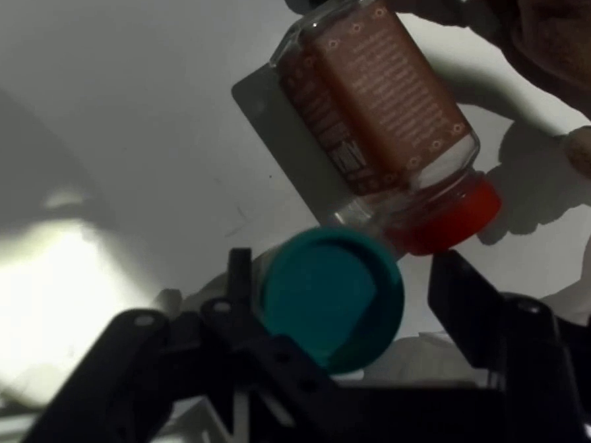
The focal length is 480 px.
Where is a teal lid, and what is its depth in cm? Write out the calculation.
Location: (329, 297)
Edge pixels: (275, 254), (395, 336)
Span in pixels = √((395 - 275)² + (336 - 254)²) = 145 px
Actual span ≈ 5.2 cm
Depth = focal length × actual span / span in pixels = 480 × 5.2 / 145 = 17.2 cm
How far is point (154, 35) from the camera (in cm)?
21.2
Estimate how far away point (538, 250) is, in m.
0.248
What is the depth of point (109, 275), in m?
0.205
